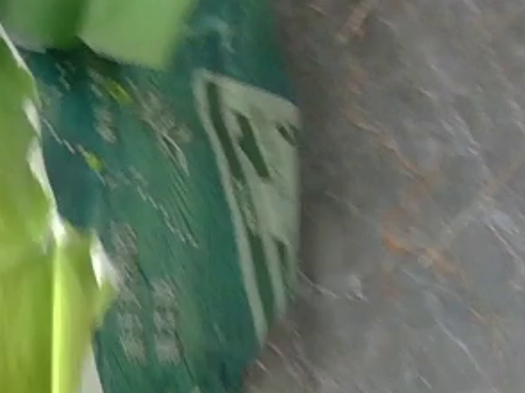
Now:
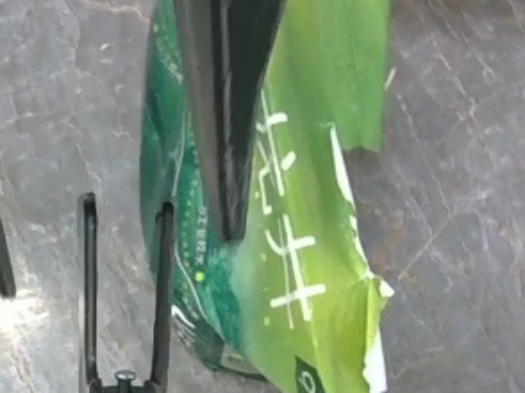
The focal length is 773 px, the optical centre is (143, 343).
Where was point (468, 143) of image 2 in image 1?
out of view
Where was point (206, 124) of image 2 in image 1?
moved
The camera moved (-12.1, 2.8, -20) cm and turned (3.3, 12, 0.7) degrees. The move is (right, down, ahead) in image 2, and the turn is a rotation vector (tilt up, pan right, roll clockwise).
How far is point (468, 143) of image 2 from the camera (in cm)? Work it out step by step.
In image 1: out of view, so can't triangulate
Estimated depth ≈ 50.0 cm
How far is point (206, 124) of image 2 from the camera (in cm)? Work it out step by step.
In image 1: it moved, so can't triangulate
Estimated depth ≈ 15.6 cm
